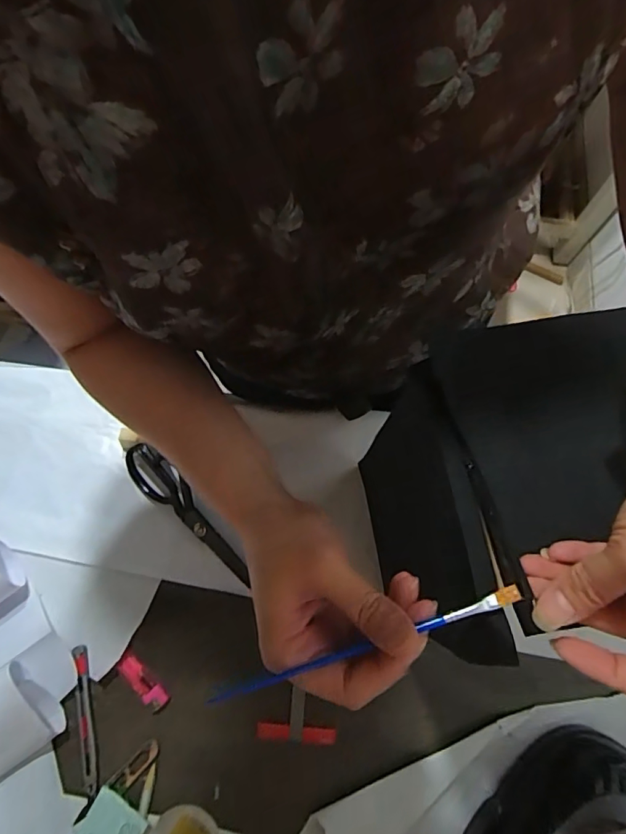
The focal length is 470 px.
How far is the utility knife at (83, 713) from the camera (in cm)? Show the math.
Edges: (79, 645), (93, 800)
Real size across the line of sight ≈ 16.8 cm
Size in the image = √((93 − 79)² + (800 − 645)²) = 156 px
Distance from the camera = focal length × real size / size in the image = 470 × 16.8 / 156 = 50.6 cm
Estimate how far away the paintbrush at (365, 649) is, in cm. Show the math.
Edges: (209, 703), (520, 592)
Real size across the line of sight ≈ 16.5 cm
Size in the image = √((520 − 209)² + (703 − 592)²) = 330 px
Distance from the camera = focal length × real size / size in the image = 470 × 16.5 / 330 = 23.5 cm
